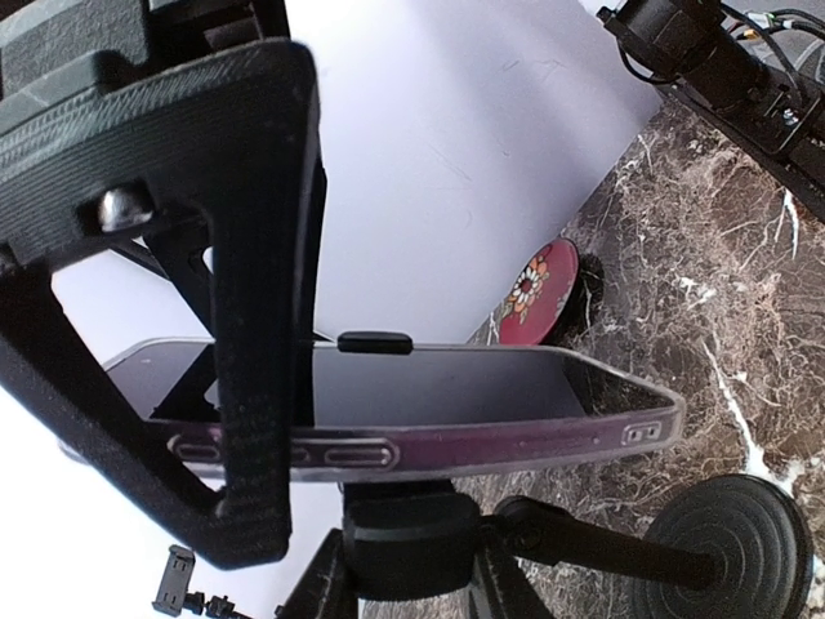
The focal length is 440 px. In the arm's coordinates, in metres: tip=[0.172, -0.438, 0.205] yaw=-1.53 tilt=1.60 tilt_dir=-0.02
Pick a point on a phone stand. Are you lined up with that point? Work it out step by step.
Phone stand: at (726, 553)
Where the gripper would land, going straight down: (775, 608)
Offset right in the image ~ -0.001 m
Offset up in the image ~ 0.039 m
Image right, in the arm's axes = (cos(yaw), sin(yaw)) = (cos(-1.53), sin(-1.53)) = (0.041, -0.999)
Image up, in the arm's axes = (-sin(yaw), cos(yaw)) = (0.999, 0.041)
Move = offset right * image right + offset up * image up = -0.001 * (0.041, -0.999) + 0.039 * (0.999, 0.041) = (0.039, 0.003) m
Goal = tip + move = (0.172, -0.438) + (0.039, 0.003) = (0.211, -0.435) m
Length of the move = sqrt(0.039**2 + 0.003**2) = 0.039 m
Lined up (within 0.02 m)? 0.039 >= 0.02, so no
